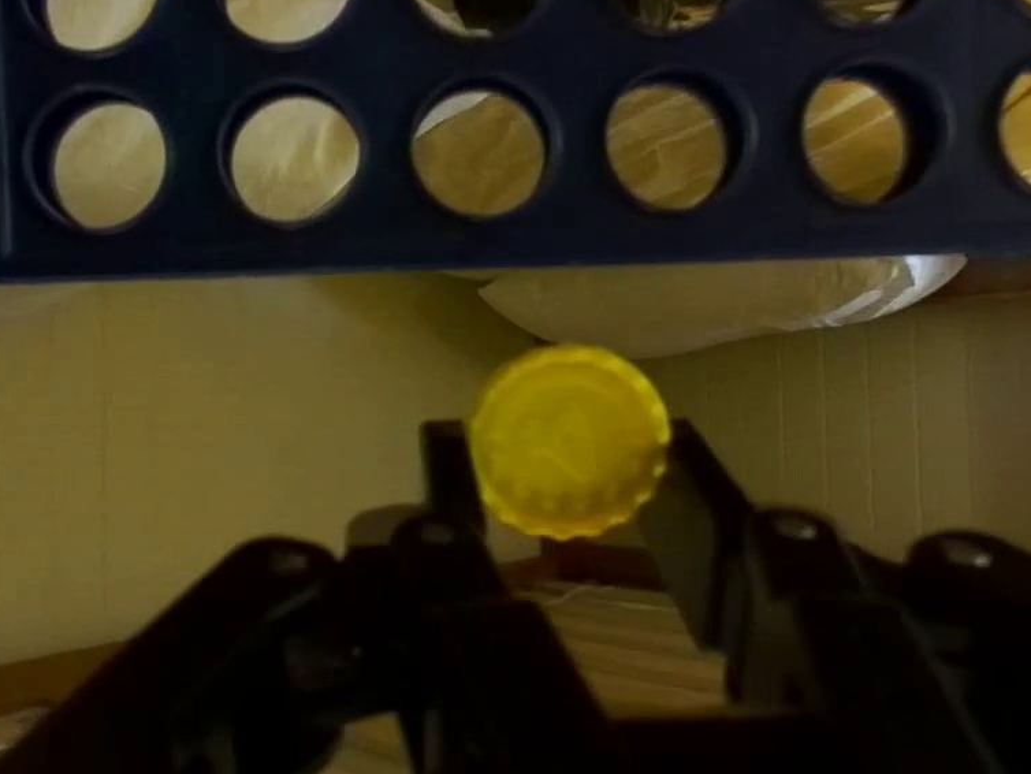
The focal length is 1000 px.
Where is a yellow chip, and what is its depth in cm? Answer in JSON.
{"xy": [569, 428], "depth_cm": 15.8}
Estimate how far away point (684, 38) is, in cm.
17.6
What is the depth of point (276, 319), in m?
1.639
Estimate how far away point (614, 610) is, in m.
1.685
